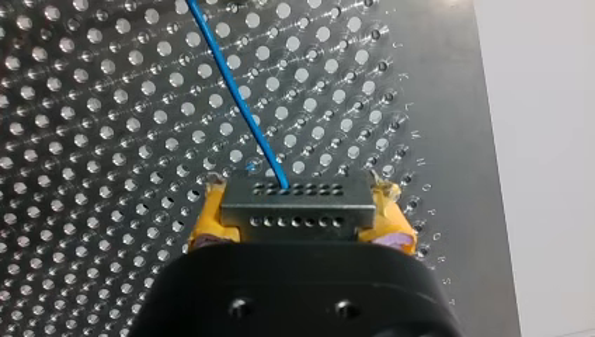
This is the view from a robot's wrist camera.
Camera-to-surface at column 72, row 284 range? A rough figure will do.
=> 34 centimetres
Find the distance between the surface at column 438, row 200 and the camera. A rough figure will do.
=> 30 centimetres
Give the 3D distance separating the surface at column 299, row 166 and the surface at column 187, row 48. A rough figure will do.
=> 11 centimetres
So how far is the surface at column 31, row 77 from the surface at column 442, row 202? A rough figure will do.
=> 29 centimetres
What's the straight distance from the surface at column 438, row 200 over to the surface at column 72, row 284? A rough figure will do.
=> 29 centimetres
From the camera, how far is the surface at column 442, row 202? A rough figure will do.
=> 30 centimetres
